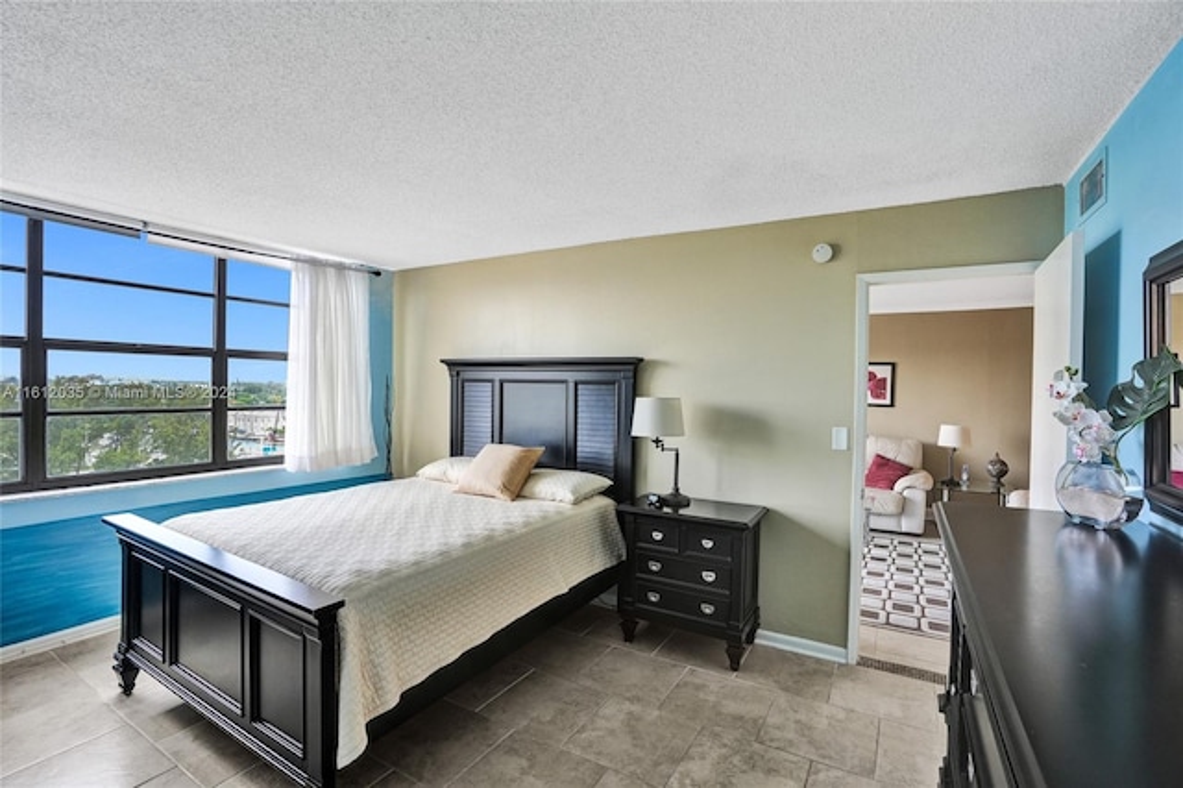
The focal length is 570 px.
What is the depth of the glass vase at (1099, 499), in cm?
149.7
